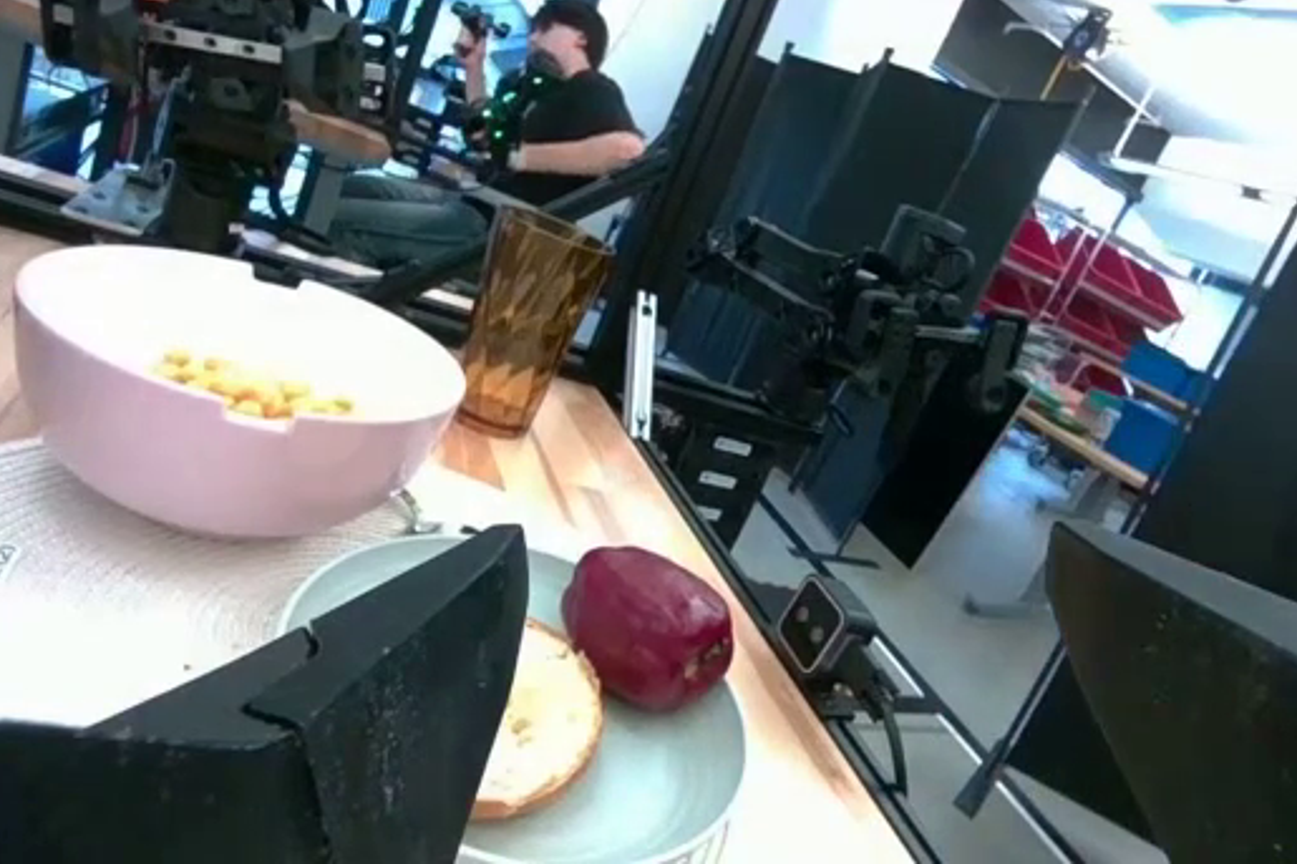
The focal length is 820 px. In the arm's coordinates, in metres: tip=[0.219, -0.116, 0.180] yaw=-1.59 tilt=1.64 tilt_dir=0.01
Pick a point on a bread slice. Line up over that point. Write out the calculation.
Bread slice: at (547, 736)
Going straight down, the gripper lands: below the image
Error right in the image ~ -0.006 m
Error up in the image ~ 0.158 m
Image right, in the arm's axes = (cos(yaw), sin(yaw)) = (cos(-1.59), sin(-1.59)) = (-0.019, -1.000)
Image up, in the arm's axes = (-sin(yaw), cos(yaw)) = (1.000, -0.019)
Move = error right * image right + error up * image up = -0.006 * (-0.019, -1.000) + 0.158 * (1.000, -0.019) = (0.158, 0.003) m
Goal = tip + move = (0.219, -0.116) + (0.158, 0.003) = (0.377, -0.113) m
Distance to move = sqrt(0.158**2 + 0.003**2) = 0.158 m
Lined up before moving (within 0.02 m)? 0.158 >= 0.02, so no
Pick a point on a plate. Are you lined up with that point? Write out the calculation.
Plate: at (643, 812)
Going straight down, the gripper lands: below the image
Error right in the image ~ 0.041 m
Error up in the image ~ 0.164 m
Image right, in the arm's axes = (cos(yaw), sin(yaw)) = (cos(-1.59), sin(-1.59)) = (-0.019, -1.000)
Image up, in the arm's axes = (-sin(yaw), cos(yaw)) = (1.000, -0.019)
Move = error right * image right + error up * image up = 0.041 * (-0.019, -1.000) + 0.164 * (1.000, -0.019) = (0.163, -0.044) m
Goal = tip + move = (0.219, -0.116) + (0.163, -0.044) = (0.382, -0.160) m
Distance to move = sqrt(0.163**2 + (-0.044)**2) = 0.169 m
Lined up (within 0.02 m)? 0.169 >= 0.02, so no
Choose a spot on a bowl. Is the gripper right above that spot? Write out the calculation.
Bowl: at (230, 474)
Going straight down, the gripper lands: below the image
Error right in the image ~ -0.158 m
Error up in the image ~ 0.196 m
Image right, in the arm's axes = (cos(yaw), sin(yaw)) = (cos(-1.59), sin(-1.59)) = (-0.019, -1.000)
Image up, in the arm's axes = (-sin(yaw), cos(yaw)) = (1.000, -0.019)
Move = error right * image right + error up * image up = -0.158 * (-0.019, -1.000) + 0.196 * (1.000, -0.019) = (0.199, 0.154) m
Goal = tip + move = (0.219, -0.116) + (0.199, 0.154) = (0.418, 0.038) m
Distance to move = sqrt(0.199**2 + 0.154**2) = 0.252 m
Lined up (within 0.02 m)? 0.252 >= 0.02, so no
